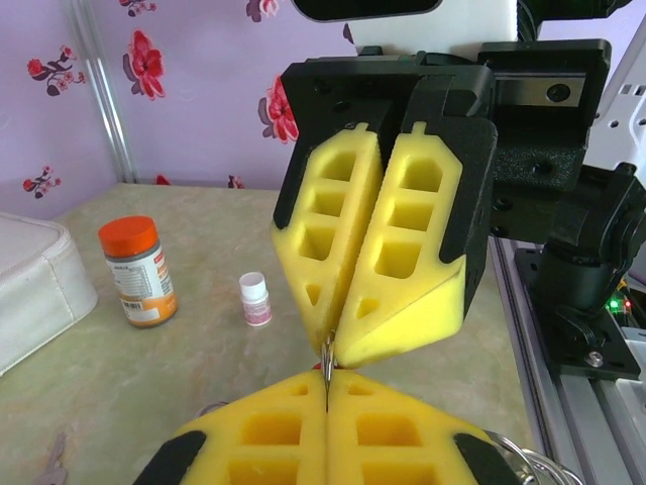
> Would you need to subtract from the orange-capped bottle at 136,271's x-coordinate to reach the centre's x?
no
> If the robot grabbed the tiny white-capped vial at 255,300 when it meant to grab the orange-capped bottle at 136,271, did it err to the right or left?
right
